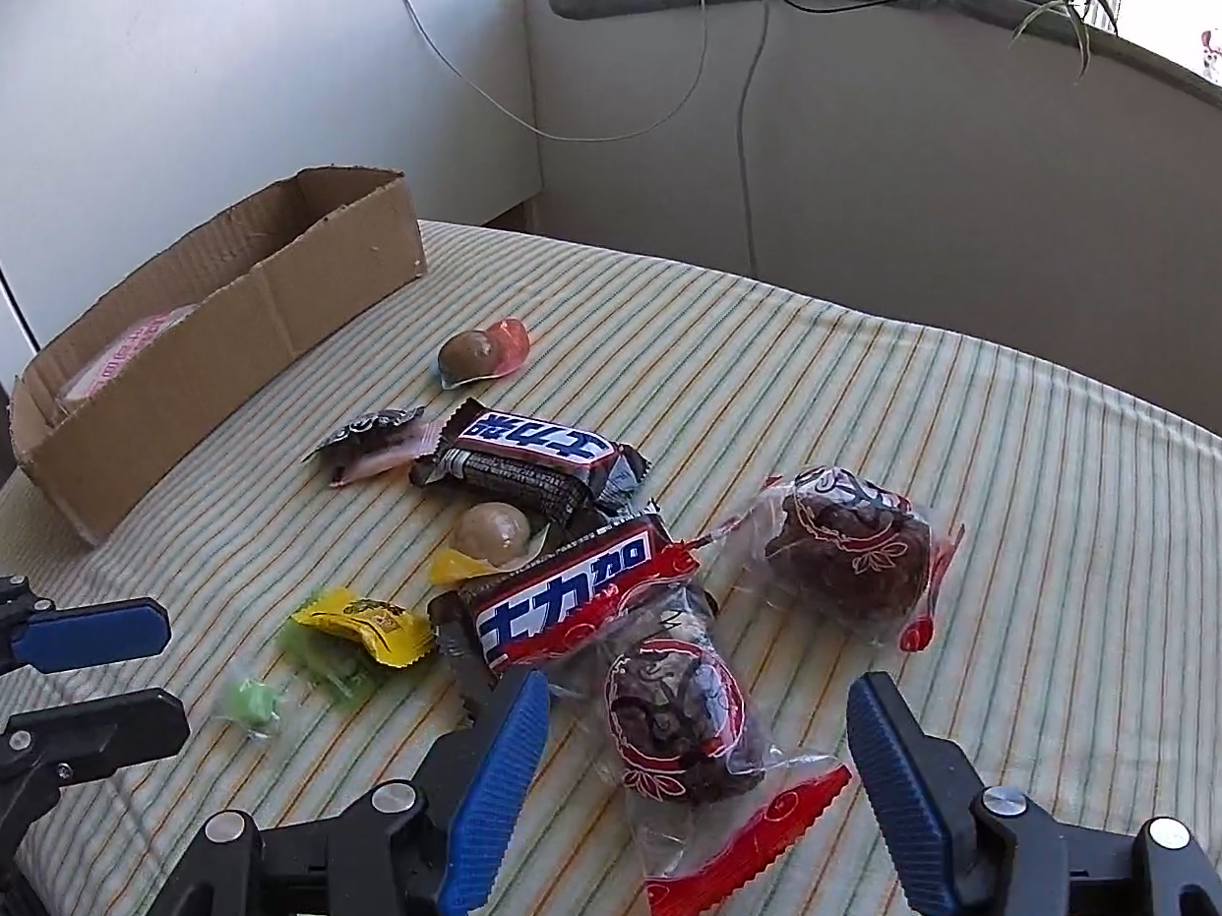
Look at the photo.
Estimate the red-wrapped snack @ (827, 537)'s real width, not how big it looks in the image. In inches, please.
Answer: 1.5 in
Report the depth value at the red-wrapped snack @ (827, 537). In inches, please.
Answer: It's about 6.1 in away.
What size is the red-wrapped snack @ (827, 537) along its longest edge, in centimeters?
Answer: Around 5.7 cm long.
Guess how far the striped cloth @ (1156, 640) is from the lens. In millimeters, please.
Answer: I'd estimate 161 mm.
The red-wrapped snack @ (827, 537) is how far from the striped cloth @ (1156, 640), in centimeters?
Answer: The distance is about 13.0 cm.
